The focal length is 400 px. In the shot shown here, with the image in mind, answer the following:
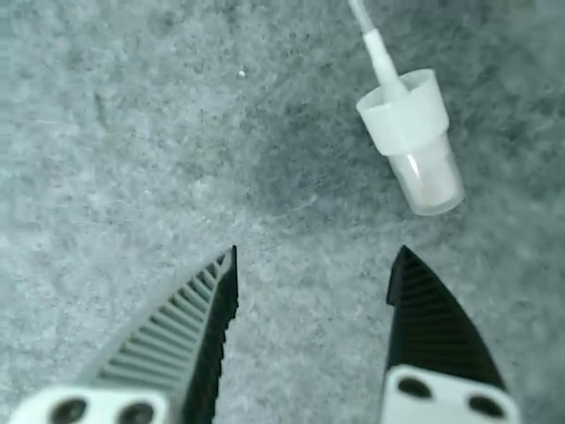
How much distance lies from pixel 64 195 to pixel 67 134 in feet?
0.081

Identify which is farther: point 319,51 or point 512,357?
point 512,357

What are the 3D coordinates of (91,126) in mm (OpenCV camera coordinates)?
(-71, -33, 149)

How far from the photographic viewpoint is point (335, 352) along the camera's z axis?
0.580 ft

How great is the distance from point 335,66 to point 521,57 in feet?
0.200

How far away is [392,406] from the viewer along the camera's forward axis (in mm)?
71

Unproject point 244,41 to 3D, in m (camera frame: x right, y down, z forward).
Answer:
(-0.013, -0.060, 0.136)

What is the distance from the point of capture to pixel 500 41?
131 millimetres

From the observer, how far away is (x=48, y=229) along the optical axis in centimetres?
16.4

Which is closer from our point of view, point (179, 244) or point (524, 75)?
point (524, 75)

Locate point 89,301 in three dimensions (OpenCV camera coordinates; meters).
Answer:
(-0.085, 0.038, 0.176)

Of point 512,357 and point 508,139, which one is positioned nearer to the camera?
point 508,139

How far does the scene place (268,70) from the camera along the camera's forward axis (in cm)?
13.9

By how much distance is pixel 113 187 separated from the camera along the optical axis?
0.515 ft

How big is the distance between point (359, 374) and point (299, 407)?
1.34 inches

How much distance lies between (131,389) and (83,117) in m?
0.109

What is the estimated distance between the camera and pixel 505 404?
0.240 ft

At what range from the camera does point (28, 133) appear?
0.151m

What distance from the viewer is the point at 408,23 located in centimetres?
13.1

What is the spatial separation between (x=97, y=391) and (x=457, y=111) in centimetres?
13.6

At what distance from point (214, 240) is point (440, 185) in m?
0.089
